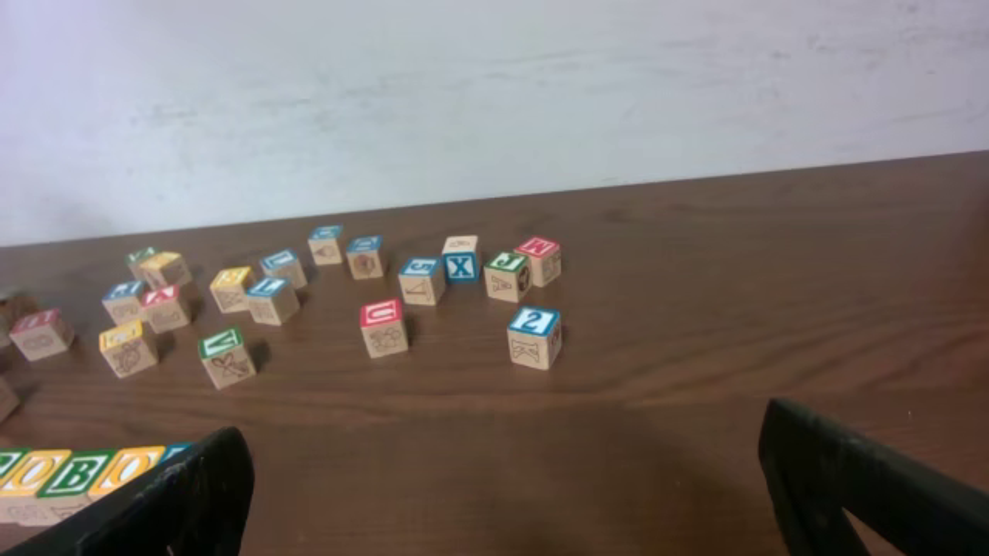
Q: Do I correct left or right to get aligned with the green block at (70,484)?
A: left
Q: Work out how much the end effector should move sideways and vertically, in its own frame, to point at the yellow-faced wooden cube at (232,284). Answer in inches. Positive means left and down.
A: (+9.2, +4.8)
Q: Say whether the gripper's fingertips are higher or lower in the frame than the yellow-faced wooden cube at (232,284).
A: lower
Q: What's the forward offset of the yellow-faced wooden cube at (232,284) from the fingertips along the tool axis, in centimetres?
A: 33.2
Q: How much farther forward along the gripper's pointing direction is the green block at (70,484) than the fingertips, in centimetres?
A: 12.9
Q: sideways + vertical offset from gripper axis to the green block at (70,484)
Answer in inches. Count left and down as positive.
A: (+9.2, +5.9)
